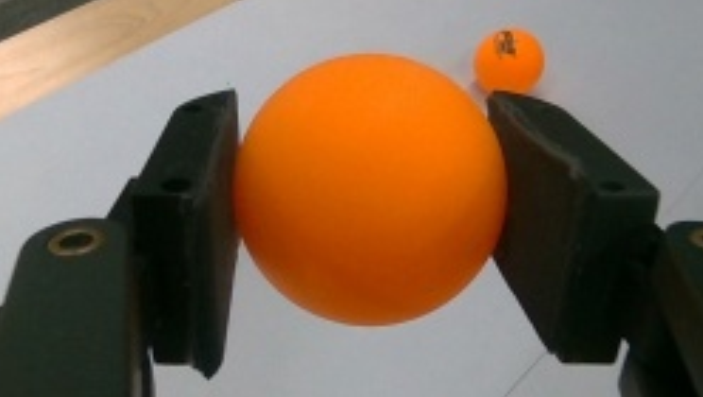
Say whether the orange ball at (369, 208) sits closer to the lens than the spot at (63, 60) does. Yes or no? yes
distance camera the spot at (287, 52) 40 cm
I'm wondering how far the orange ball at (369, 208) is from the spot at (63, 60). 40 cm
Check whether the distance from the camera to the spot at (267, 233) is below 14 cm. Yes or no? yes
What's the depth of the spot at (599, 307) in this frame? 9 cm
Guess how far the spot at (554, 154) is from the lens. 9 cm
